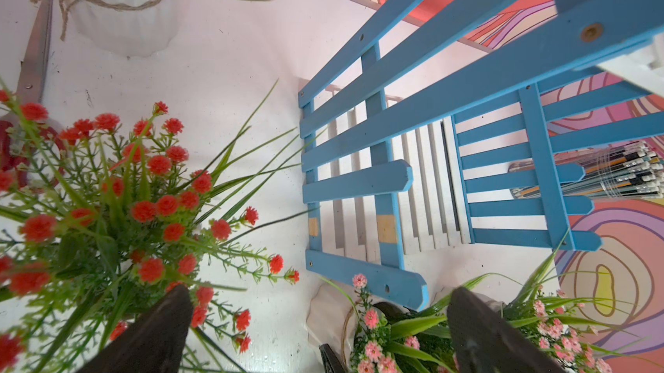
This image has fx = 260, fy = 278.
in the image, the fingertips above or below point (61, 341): above
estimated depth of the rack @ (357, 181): 8.7 inches
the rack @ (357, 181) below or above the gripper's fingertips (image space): above
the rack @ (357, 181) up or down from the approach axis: down
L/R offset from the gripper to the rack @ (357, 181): right: 1.4 inches
